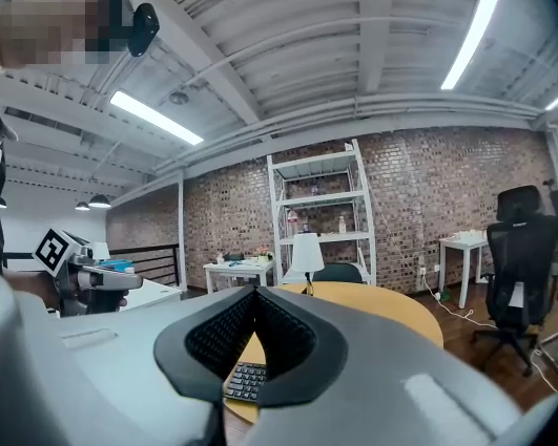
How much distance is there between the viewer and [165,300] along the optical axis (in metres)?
0.87

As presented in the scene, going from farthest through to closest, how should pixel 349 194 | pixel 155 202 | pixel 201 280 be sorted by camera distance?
pixel 155 202 → pixel 201 280 → pixel 349 194

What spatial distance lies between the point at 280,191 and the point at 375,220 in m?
1.43

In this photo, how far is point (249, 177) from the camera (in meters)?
2.56

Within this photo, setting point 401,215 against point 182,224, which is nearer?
point 401,215

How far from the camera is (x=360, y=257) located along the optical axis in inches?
76.85

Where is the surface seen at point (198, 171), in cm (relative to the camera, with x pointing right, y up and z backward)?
(-164.9, 105.2, -287.4)

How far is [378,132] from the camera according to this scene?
1967mm

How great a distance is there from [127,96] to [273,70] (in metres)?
1.61

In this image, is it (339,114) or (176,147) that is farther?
(176,147)

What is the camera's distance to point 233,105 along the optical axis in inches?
60.83

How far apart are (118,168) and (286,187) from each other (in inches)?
169.41

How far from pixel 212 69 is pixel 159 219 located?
3.57 metres

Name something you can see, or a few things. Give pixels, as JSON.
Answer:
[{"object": "keyboard", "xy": [245, 380]}]

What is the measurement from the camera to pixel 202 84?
4.592 ft

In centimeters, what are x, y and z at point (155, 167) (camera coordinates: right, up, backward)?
(-254.1, 113.0, -255.4)

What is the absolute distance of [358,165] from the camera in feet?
4.96

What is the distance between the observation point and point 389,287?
75.95 inches
